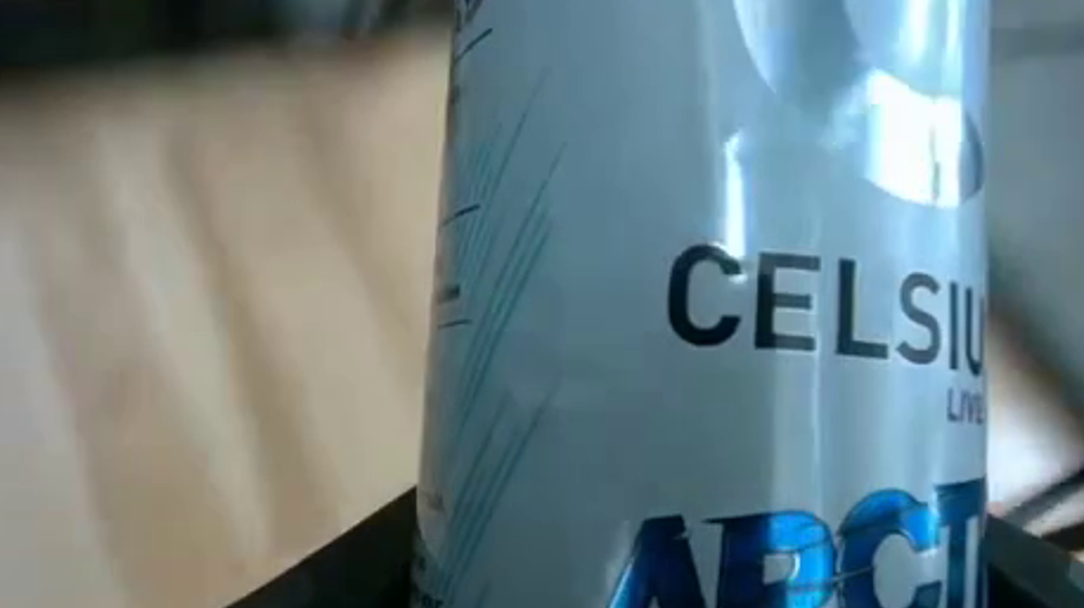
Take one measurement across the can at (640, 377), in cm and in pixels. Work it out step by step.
Actual size ≈ 5.5 cm
Edge pixels: (426, 377), (984, 379)
Size in pixels = sqrt((984 - 426)^2 + (379 - 377)^2) = 558 px
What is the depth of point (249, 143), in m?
0.412
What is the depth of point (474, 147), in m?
0.074
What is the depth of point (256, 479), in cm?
32.9
